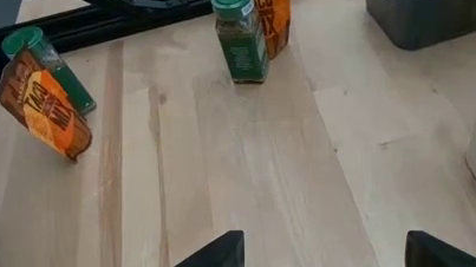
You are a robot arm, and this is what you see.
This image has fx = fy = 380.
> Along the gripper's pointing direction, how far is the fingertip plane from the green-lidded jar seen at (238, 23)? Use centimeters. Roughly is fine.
34
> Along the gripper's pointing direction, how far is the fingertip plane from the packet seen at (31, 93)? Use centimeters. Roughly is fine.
30
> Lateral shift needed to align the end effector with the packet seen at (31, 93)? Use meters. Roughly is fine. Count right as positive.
-0.28
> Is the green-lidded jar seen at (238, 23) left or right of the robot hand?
left
